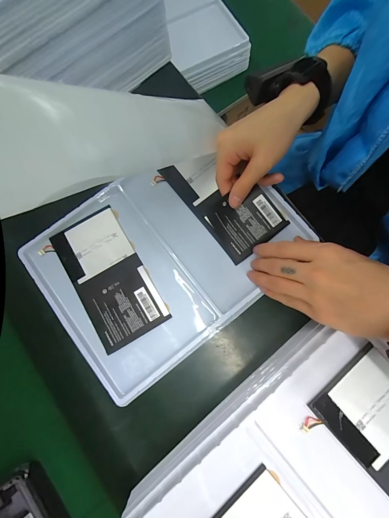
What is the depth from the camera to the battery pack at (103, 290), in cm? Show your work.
Opposite edges: (78, 222), (141, 336)
Actual size parallel to the image plane ≈ 16.9 cm
Apparent size = √((141 - 78)² + (336 - 222)²) = 130 px
Focal length ≈ 240 px
Distance = focal length · actual size / apparent size = 240 · 16.9 / 130 = 31.2 cm
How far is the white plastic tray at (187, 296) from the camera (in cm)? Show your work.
Opposite edges: (77, 349), (282, 195)
Actual size parallel to the image plane ≈ 33.4 cm
Apparent size = √((282 - 77)² + (349 - 195)²) = 256 px
Distance = focal length · actual size / apparent size = 240 · 33.4 / 256 = 31.3 cm
